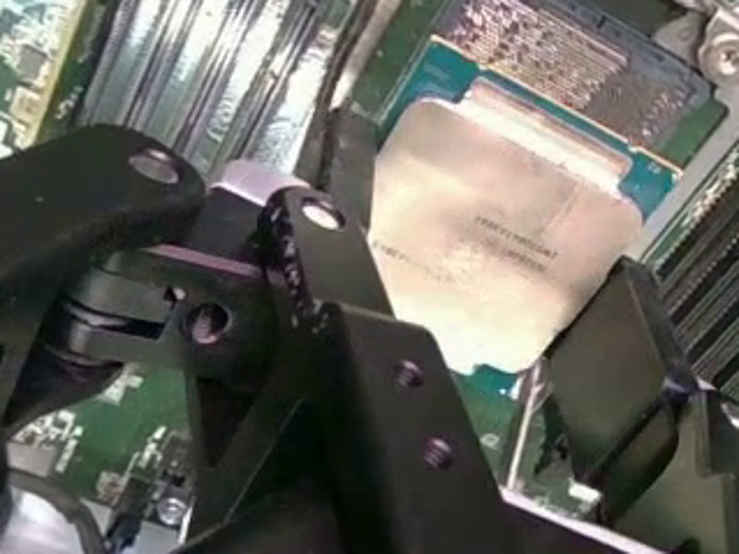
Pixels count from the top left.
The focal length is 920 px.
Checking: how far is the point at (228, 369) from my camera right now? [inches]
4.3 inches.

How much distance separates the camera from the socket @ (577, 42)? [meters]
0.166 meters.

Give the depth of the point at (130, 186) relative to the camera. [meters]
0.100 meters.

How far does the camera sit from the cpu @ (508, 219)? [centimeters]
14.2 centimeters.

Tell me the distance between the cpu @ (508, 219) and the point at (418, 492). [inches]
3.0 inches.

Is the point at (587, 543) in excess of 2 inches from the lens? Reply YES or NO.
YES.

